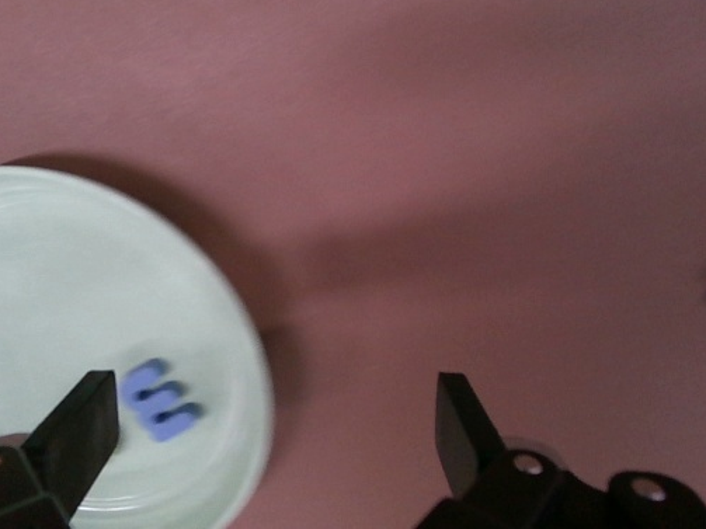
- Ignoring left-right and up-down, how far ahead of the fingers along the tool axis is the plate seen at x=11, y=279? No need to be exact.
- around 0.08 m
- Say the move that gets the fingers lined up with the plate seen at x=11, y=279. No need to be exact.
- 0.13 m to the left; 0.02 m up
